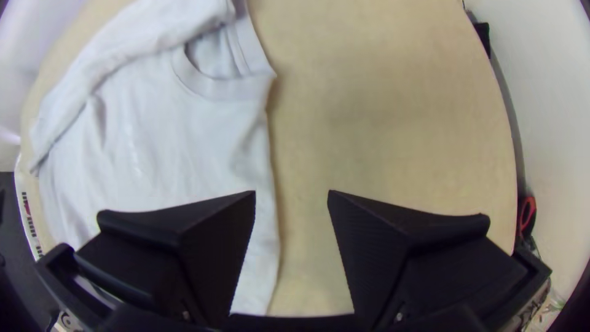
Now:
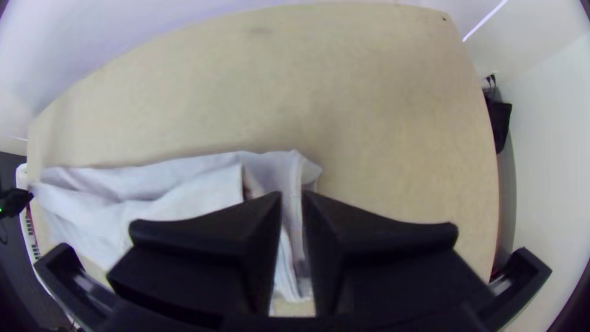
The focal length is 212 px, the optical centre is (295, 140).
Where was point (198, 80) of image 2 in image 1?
out of view
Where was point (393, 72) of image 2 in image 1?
out of view
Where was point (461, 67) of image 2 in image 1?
out of view
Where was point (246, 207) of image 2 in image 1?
on the gripper
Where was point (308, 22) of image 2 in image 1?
out of view
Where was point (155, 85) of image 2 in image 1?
out of view
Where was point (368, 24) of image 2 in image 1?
out of view
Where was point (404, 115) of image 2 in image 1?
out of view
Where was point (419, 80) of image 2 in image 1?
out of view
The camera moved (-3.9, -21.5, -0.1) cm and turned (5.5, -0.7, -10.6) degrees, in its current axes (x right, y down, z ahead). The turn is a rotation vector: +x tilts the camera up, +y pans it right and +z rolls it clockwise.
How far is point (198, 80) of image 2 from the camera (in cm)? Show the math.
Same point in image 1: out of view, so can't triangulate
Depth by eye ≈ 22.6 cm
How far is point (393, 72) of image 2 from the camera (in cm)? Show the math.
Same point in image 1: out of view, so can't triangulate
Depth by eye ≈ 22.1 cm
